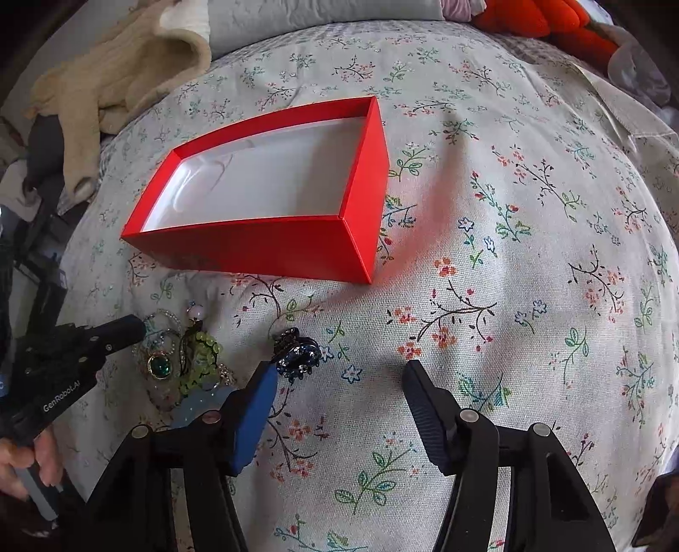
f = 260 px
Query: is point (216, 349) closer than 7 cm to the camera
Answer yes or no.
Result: no
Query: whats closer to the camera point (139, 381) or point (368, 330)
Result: Point (368, 330) is closer to the camera.
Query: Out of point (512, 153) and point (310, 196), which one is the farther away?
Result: Point (512, 153), it's more distant.
